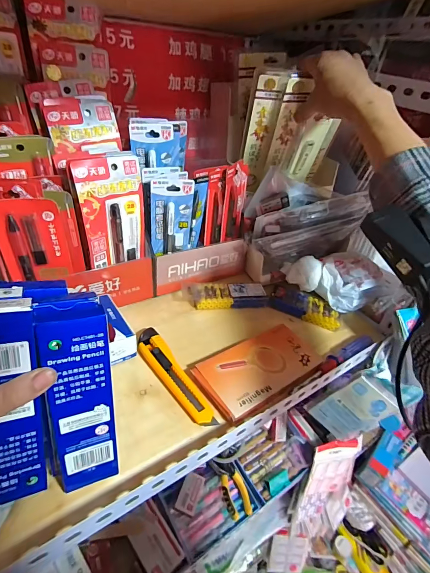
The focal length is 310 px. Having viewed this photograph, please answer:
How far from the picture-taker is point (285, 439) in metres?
0.718

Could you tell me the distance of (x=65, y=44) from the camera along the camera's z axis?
40.4 centimetres

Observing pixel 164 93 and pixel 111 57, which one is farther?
pixel 164 93

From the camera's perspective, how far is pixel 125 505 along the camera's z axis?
0.277 m

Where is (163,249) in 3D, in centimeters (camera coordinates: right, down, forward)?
(-8.2, -5.8, 50.2)

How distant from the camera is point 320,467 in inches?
25.95

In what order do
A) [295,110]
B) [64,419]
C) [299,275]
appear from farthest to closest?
[299,275] → [295,110] → [64,419]

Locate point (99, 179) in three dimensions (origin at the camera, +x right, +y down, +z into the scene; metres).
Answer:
(-0.140, -0.130, 0.381)

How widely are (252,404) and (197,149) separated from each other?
50.3 cm

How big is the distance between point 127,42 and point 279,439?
2.651 feet

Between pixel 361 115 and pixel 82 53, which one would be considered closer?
pixel 361 115

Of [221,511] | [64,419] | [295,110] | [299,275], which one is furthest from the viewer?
[221,511]

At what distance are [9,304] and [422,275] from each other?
1.007 feet

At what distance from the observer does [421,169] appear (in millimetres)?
293

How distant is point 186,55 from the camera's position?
21.88 inches

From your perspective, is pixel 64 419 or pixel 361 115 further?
pixel 361 115

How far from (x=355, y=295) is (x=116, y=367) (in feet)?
1.256

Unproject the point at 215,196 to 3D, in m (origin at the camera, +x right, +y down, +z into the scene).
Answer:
(0.000, -0.141, 0.490)

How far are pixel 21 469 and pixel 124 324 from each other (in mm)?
193

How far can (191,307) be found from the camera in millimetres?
518

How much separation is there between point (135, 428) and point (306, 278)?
1.147 feet

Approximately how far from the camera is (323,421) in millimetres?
555

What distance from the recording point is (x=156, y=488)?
0.293 meters
